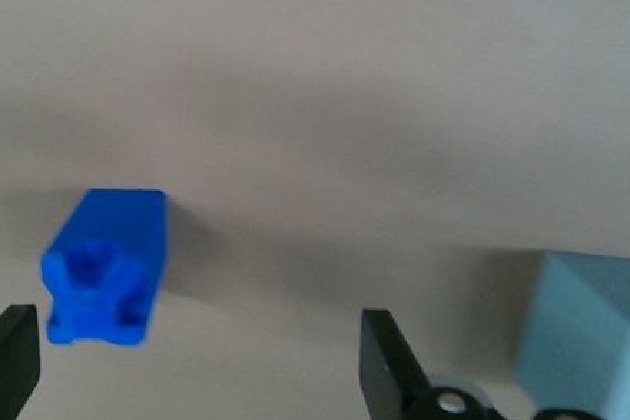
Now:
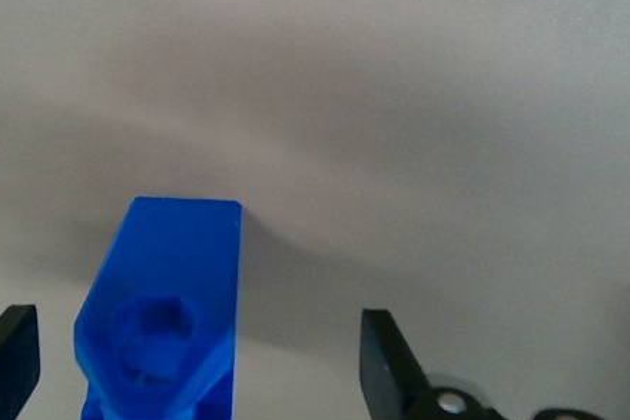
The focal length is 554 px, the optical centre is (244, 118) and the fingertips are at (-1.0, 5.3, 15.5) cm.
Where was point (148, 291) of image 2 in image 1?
[91, 241]
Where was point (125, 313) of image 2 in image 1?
[77, 252]
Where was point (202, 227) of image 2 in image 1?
[137, 209]
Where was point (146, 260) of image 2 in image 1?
[93, 224]
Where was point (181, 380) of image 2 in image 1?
[111, 288]
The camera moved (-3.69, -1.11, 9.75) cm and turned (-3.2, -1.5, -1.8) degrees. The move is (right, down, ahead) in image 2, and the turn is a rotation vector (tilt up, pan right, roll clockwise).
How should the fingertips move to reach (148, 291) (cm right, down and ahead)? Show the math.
Same point in image 1: (91, 241)
Lens distortion: small
Corrected for the turn = (91, 241) rotated by (3.2, 1.5, 1.8) degrees = (105, 204)
Shift in y = 204 - 291 = -87 px
Pixels from centre = 204 - 118 = 86 px
Depth = (focal length × move down - pixels from centre × move ahead) / shift = (554 × (-1.11) - 86 × 9.75) / (-87) = (-614.94 - 838.5) / (-87) = -1453.44 / (-87) = 16.7 cm
Right of the camera = (x - centre x) × depth / focal length = (148 - 244) × 16.7 / 554 = -2.9 cm
Down from the camera = (y - centre y) × depth / focal length = (291 - 118) × 16.7 / 554 = 5.2 cm
Offset = (right, down, depth) - fingertips = (-2.9, 5.2, 16.7) - (-1.0, 5.3, 15.5) = (-1.9, -0.1, 1.2) cm
Between the fingers? maybe
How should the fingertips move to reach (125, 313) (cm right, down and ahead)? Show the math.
Same point in image 1: (77, 252)
Lens distortion: small
Corrected for the turn = (77, 252) rotated by (3.2, 1.5, 1.8) degrees = (91, 214)
Shift in y = 214 - 313 = -99 px
Pixels from centre = 214 - 118 = 96 px
Depth = (focal length × move down - pixels from centre × move ahead) / shift = (554 × (-1.11) - 96 × 9.75) / (-99) = (-614.94 - 936) / (-99) = -1550.94 / (-99) = 15.7 cm
Right of the camera = (x - centre x) × depth / focal length = (125 - 244) × 15.7 / 554 = -3.4 cm
Down from the camera = (y - centre y) × depth / focal length = (313 - 118) × 15.7 / 554 = 5.5 cm
Offset = (right, down, depth) - fingertips = (-3.4, 5.5, 15.7) - (-1.0, 5.3, 15.5) = (-2.4, 0.2, 0.2) cm
Between the fingers? maybe
